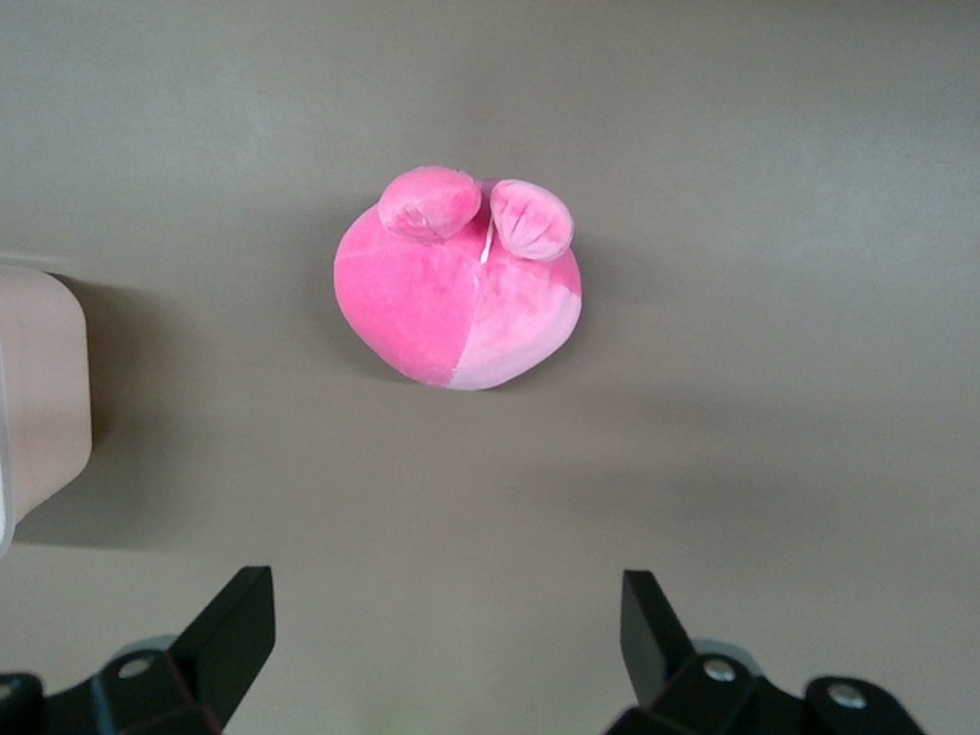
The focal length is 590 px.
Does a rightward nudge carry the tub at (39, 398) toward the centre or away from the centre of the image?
Toward the centre

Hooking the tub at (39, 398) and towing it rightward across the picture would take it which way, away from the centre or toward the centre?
Toward the centre

